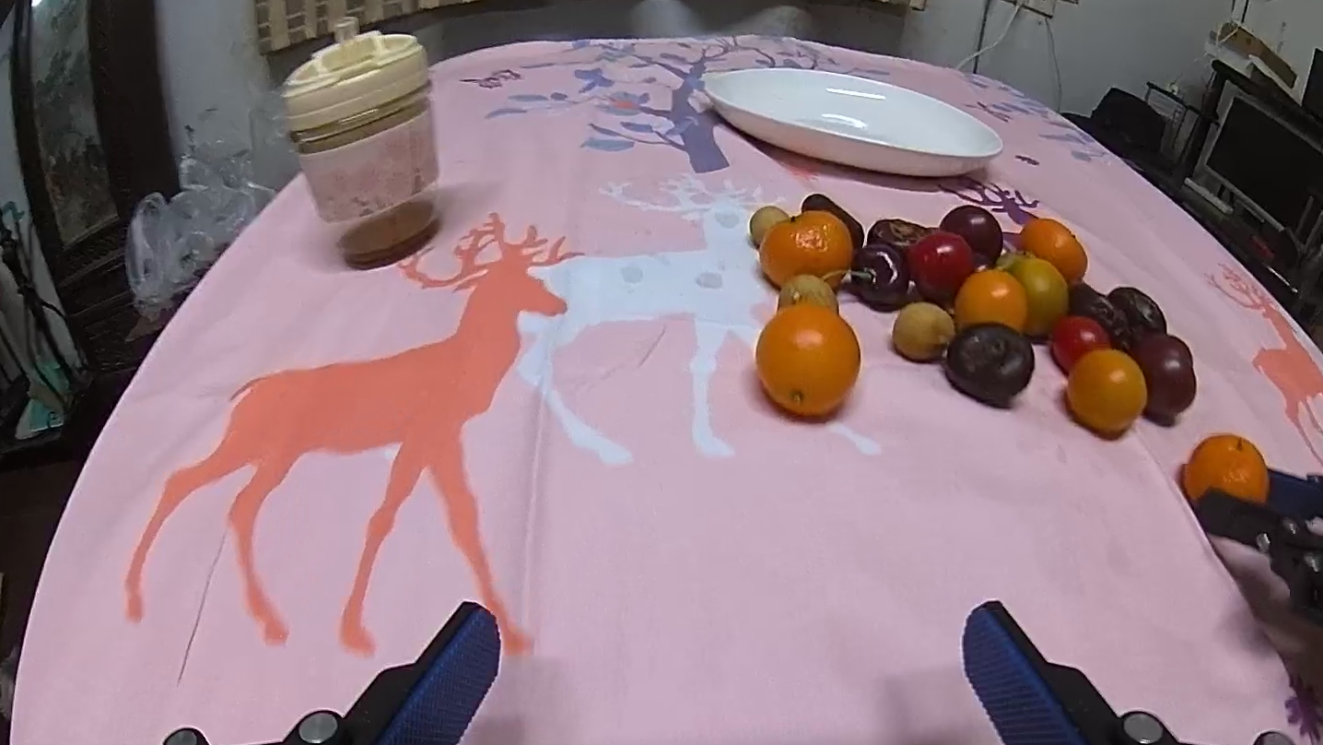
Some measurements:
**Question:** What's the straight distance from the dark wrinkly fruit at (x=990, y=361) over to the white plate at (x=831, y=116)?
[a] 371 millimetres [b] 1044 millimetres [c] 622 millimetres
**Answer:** [a]

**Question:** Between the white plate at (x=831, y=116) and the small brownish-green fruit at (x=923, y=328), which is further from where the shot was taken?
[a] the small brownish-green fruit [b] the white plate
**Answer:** [b]

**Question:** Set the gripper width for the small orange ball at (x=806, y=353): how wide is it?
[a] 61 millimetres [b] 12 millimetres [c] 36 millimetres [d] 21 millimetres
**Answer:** [c]

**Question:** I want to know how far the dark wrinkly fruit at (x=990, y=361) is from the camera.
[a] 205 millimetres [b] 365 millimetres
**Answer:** [a]

